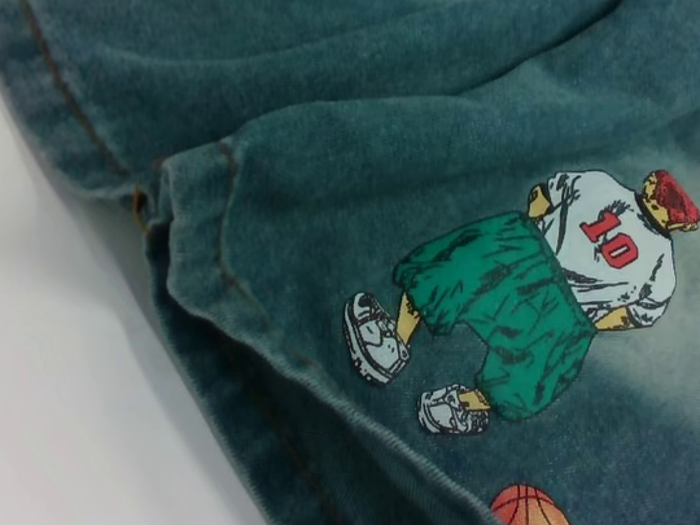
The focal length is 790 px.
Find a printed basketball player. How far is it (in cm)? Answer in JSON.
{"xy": [573, 268], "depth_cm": 25.4}
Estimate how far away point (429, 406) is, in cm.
20.9
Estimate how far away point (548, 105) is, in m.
0.256
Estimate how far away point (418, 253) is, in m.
0.228
